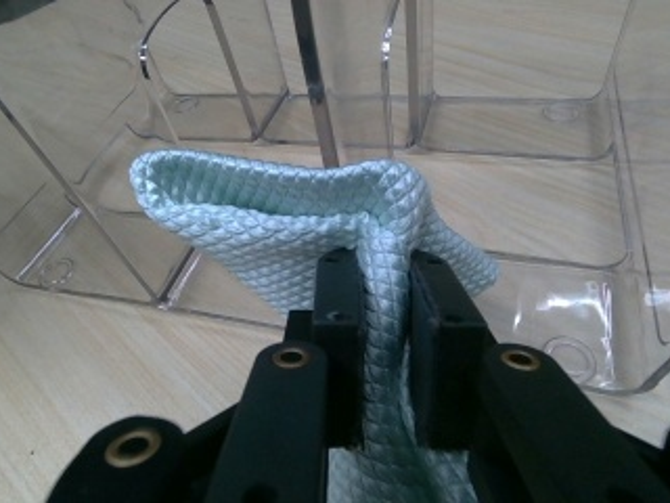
Question: What depth would a depth sensor at the camera report for point (155, 187)? Give it in m.
Answer: 0.103

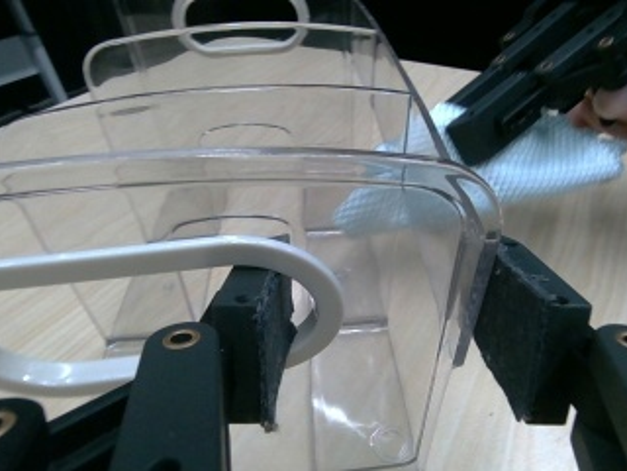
Question: What depth would a depth sensor at the camera report for point (502, 428)? Give it in m.
Answer: 0.177

